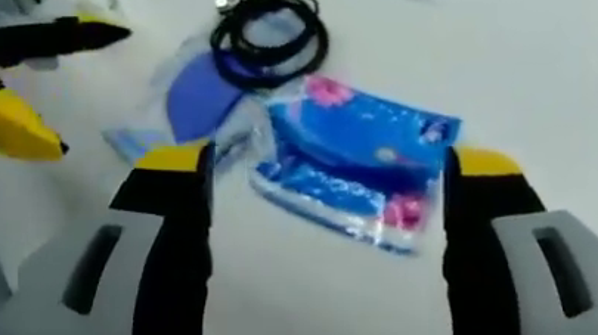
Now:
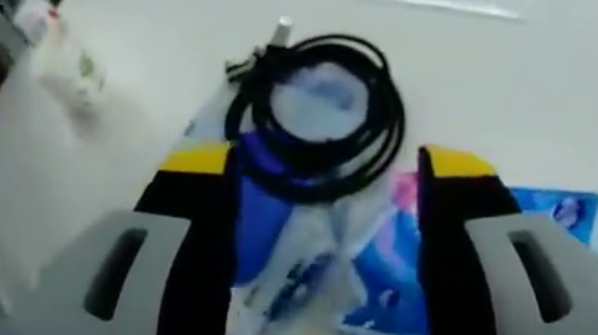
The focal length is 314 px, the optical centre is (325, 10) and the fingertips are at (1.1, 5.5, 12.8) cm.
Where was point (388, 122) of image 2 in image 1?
[311, 39]
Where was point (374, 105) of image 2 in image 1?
[306, 32]
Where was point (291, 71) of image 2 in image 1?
[260, 13]
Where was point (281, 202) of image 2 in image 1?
[238, 89]
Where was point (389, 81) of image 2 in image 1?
[317, 19]
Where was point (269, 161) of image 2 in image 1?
[236, 66]
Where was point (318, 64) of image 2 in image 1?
[279, 9]
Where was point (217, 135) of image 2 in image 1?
[205, 48]
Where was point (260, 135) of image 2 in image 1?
[234, 49]
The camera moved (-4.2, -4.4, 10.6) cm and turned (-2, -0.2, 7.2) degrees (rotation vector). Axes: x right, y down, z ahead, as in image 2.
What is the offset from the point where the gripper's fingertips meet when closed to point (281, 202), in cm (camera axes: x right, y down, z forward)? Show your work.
Same point in image 1: (238, 89)
Lens distortion: too large to triangulate
Depth ≈ 15.7 cm
Right of the camera ≈ -2.6 cm
Down from the camera ≈ 11.3 cm
Offset = (right, down, depth) − fingertips = (-2.6, 11.3, 15.7) − (1.1, 5.5, 12.8) = (-3.7, 5.8, 2.9) cm
Between the fingers? no
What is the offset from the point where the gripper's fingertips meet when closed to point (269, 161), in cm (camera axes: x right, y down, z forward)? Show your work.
Same point in image 1: (236, 66)
Lens distortion: too large to triangulate
Depth ≈ 17.4 cm
Right of the camera ≈ -3.4 cm
Down from the camera ≈ 9.3 cm
Offset = (right, down, depth) − fingertips = (-3.4, 9.3, 17.4) − (1.1, 5.5, 12.8) = (-4.5, 3.8, 4.6) cm
Between the fingers? no
